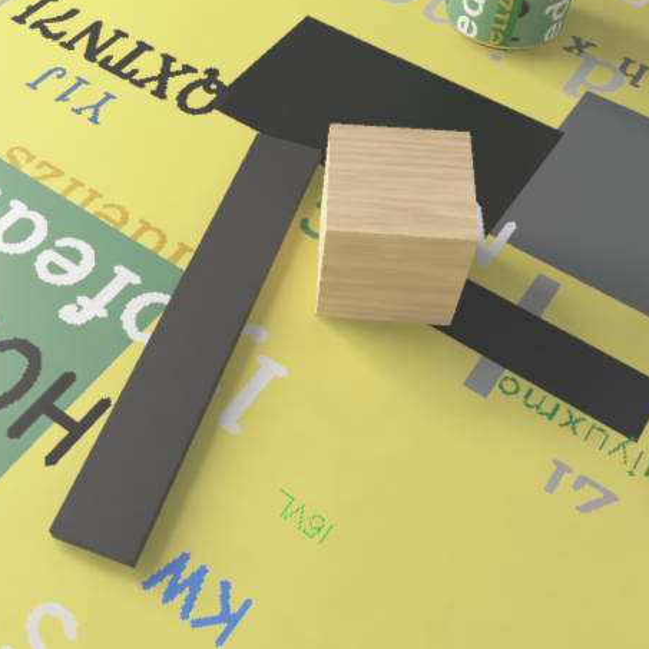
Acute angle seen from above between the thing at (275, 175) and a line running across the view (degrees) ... 72°
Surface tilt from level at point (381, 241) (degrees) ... 89°
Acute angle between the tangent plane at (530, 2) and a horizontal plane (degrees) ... 90°
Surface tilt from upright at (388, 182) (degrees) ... 90°
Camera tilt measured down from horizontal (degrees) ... 56°
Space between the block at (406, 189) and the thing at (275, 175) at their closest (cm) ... 0.9 cm
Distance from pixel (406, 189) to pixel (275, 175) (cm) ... 7.1 cm
